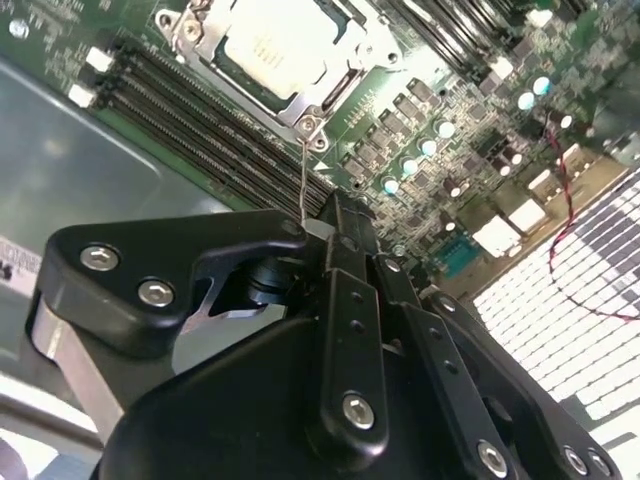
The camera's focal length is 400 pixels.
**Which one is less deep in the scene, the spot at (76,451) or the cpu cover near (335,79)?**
spot at (76,451)

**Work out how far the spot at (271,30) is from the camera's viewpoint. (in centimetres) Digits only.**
18.1

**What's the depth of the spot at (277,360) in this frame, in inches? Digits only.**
2.9

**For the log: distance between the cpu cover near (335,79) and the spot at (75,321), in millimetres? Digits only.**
165

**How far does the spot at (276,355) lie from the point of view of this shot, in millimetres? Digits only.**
74

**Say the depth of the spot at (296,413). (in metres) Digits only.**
0.065

